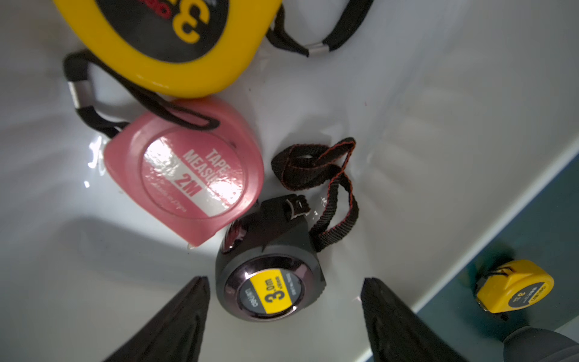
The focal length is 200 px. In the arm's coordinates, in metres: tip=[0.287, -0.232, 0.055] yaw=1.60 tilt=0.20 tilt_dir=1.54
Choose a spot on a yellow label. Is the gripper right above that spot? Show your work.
Yellow label: pixel (269, 275)
Going straight down, the gripper lands at: (284, 281)
Error right in the picture ≈ -0.008 m
Error up in the picture ≈ 0.005 m
Picture right, in the arm's axes = (cos(yaw), sin(yaw)) = (cos(1.60), sin(1.60)) = (-0.029, 1.000)
Picture up, in the arm's axes = (-sin(yaw), cos(yaw)) = (-1.000, -0.029)
Move = error right × picture right + error up × picture up = -0.008 × (-0.029, 1.000) + 0.005 × (-1.000, -0.029) = (-0.005, -0.008) m
New position = tip + move = (0.287, -0.232) + (-0.005, -0.008) = (0.282, -0.240) m
Distance to move = √((-0.005)² + (-0.008)²) = 0.009 m
Lined up (within 0.02 m)? 0.009 < 0.02, so yes
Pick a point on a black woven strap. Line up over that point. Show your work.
Black woven strap: pixel (325, 175)
Going straight down, the gripper lands at: (284, 281)
Error right in the picture ≈ 0.028 m
Error up in the picture ≈ 0.038 m
Picture right, in the arm's axes = (cos(yaw), sin(yaw)) = (cos(1.60), sin(1.60)) = (-0.029, 1.000)
Picture up, in the arm's axes = (-sin(yaw), cos(yaw)) = (-1.000, -0.029)
Move = error right × picture right + error up × picture up = 0.028 × (-0.029, 1.000) + 0.038 × (-1.000, -0.029) = (-0.039, 0.027) m
New position = tip + move = (0.287, -0.232) + (-0.039, 0.027) = (0.248, -0.205) m
Distance to move = √((-0.039)² + 0.027²) = 0.047 m
Lined up before moving (within 0.02 m)? 0.047 ≥ 0.02, so no
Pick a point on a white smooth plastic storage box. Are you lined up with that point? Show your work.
White smooth plastic storage box: pixel (438, 141)
Going straight down, the gripper lands at: (284, 281)
Error right in the picture ≈ 0.073 m
Error up in the picture ≈ 0.060 m
Picture right, in the arm's axes = (cos(yaw), sin(yaw)) = (cos(1.60), sin(1.60)) = (-0.029, 1.000)
Picture up, in the arm's axes = (-sin(yaw), cos(yaw)) = (-1.000, -0.029)
Move = error right × picture right + error up × picture up = 0.073 × (-0.029, 1.000) + 0.060 × (-1.000, -0.029) = (-0.062, 0.071) m
New position = tip + move = (0.287, -0.232) + (-0.062, 0.071) = (0.225, -0.161) m
Distance to move = √((-0.062)² + 0.071²) = 0.094 m
Lined up (within 0.02 m)? 0.094 ≥ 0.02, so no
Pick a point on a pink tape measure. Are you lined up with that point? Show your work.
Pink tape measure: pixel (187, 172)
Going straight down, the gripper lands at: (284, 281)
Error right in the picture ≈ -0.038 m
Error up in the picture ≈ 0.051 m
Picture right, in the arm's axes = (cos(yaw), sin(yaw)) = (cos(1.60), sin(1.60)) = (-0.029, 1.000)
Picture up, in the arm's axes = (-sin(yaw), cos(yaw)) = (-1.000, -0.029)
Move = error right × picture right + error up × picture up = -0.038 × (-0.029, 1.000) + 0.051 × (-1.000, -0.029) = (-0.050, -0.039) m
New position = tip + move = (0.287, -0.232) + (-0.050, -0.039) = (0.237, -0.271) m
Distance to move = √((-0.050)² + (-0.039)²) = 0.063 m
Lined up (within 0.02 m)? 0.063 ≥ 0.02, so no
